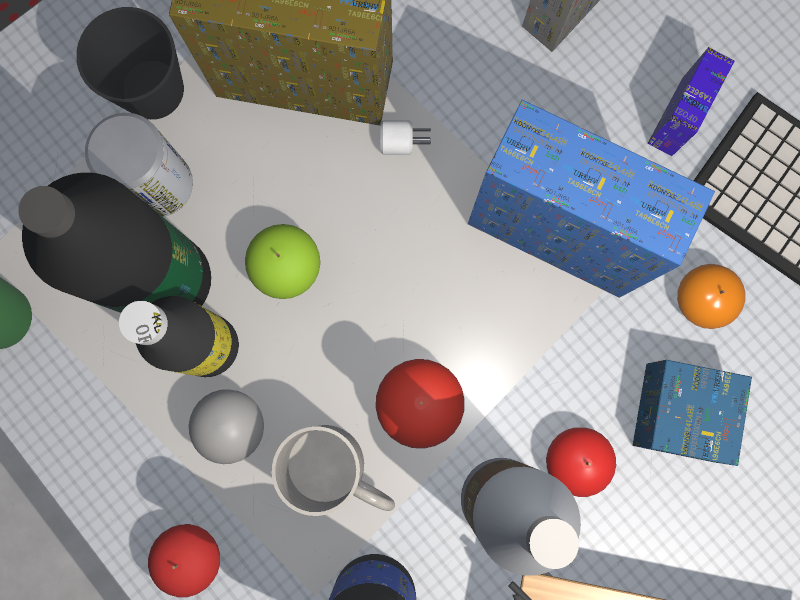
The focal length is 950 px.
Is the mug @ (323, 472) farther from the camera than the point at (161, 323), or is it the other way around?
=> The mug @ (323, 472).
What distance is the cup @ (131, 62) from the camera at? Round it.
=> 91 cm.
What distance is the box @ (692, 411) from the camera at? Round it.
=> 82 cm.
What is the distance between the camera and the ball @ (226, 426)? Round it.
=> 82 cm.
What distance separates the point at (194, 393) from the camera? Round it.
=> 89 cm.
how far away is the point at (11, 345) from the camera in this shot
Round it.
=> 89 cm.
